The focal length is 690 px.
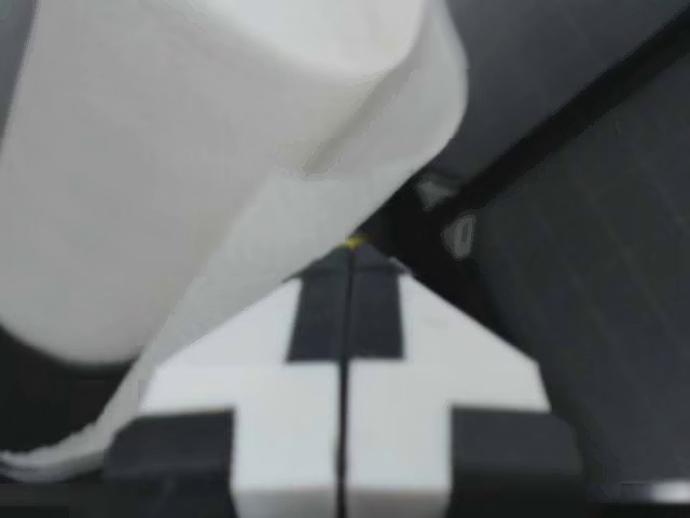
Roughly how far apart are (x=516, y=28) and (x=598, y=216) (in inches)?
6.10

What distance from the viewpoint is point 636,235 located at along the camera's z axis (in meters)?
0.507

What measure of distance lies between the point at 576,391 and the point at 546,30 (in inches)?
11.61

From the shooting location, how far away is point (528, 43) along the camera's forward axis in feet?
1.665

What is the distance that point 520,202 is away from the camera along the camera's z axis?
0.587 meters

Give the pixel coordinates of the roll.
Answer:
(183, 152)

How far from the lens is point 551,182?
21.99 inches

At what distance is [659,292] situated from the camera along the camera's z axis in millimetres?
501

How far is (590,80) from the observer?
522 millimetres

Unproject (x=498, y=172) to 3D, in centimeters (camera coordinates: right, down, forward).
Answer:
(13.6, -8.4, 59.6)

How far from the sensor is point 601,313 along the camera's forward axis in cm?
54.7

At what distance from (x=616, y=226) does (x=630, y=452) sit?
0.595 feet

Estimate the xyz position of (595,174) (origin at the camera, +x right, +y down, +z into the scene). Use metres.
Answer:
(0.194, -0.073, 0.525)

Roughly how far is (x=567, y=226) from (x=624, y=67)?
0.127 m

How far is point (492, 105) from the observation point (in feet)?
1.839
